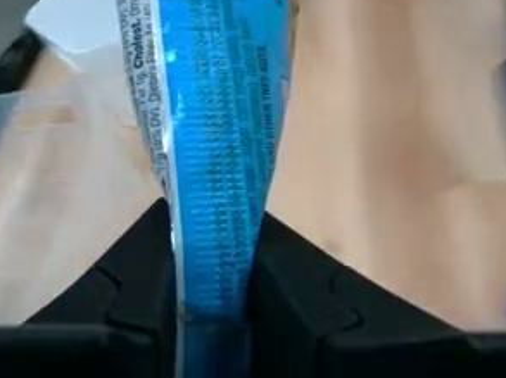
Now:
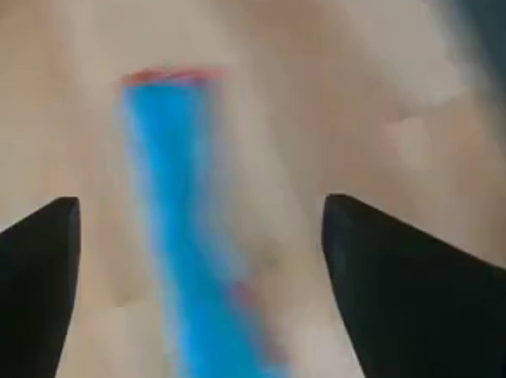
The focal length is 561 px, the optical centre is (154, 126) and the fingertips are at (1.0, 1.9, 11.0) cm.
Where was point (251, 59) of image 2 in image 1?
[366, 142]
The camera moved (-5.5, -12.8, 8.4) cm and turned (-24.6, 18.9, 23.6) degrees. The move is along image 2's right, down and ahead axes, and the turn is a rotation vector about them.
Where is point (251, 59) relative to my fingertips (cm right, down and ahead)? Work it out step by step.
Match in image 1: (366, 142)
Lens distortion: small
Without the rotation = (366, 142) rotated by (24.6, -18.9, -23.6) degrees = (122, -154)
Shift in y = -154 − 59 = -213 px
Pixels from centre = -154 − 126 = -280 px
Depth = (focal length × move down − pixels from centre × move ahead) / shift = (561 × (-12.8) − (-280) × 8.4) / (-213) = (-7180.8 − (-2352)) / (-213) = -4828.8 / (-213) = 22.7 cm
Right of the camera = (x − centre x) × depth / focal length = (251 − 154) × 22.7 / 561 = 3.9 cm
Down from the camera = (y − centre y) × depth / focal length = (59 − 126) × 22.7 / 561 = -2.7 cm
Offset = (right, down, depth) − fingertips = (3.9, -2.7, 22.7) − (1.0, 1.9, 11.0) = (2.9, -4.6, 11.7) cm
If I closed now, would that point be between the fingertips? no
